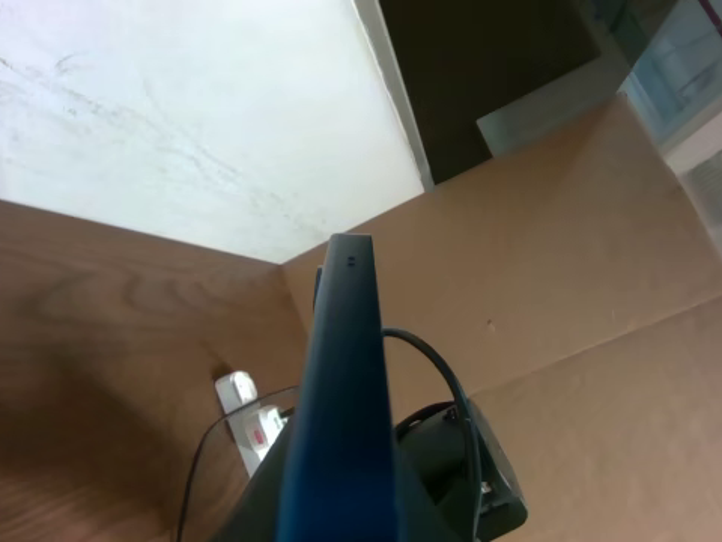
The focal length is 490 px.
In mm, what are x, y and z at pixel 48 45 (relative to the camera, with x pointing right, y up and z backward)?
(-198, 143, -300)

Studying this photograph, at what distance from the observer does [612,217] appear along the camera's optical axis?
911 mm

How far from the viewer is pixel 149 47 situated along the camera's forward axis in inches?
13.28

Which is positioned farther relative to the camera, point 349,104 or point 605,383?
point 605,383

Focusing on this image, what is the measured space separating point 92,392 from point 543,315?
77.3cm

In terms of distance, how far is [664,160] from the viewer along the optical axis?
2.970 feet

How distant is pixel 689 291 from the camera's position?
86.5 cm

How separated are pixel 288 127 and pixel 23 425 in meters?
0.369

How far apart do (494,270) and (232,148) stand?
24.01 inches

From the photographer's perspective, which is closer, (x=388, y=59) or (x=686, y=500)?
(x=388, y=59)

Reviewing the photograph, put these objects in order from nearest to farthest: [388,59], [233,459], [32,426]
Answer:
[32,426], [388,59], [233,459]

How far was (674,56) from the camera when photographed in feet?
10.087

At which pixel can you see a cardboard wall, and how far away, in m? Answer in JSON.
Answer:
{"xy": [579, 271], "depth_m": 0.922}

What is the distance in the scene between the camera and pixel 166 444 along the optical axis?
19.54 inches

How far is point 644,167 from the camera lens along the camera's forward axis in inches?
35.54

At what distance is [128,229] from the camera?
1.961ft

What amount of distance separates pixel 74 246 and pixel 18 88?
20.9cm

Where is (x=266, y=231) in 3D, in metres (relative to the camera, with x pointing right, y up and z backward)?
(-0.162, 0.069, -0.836)
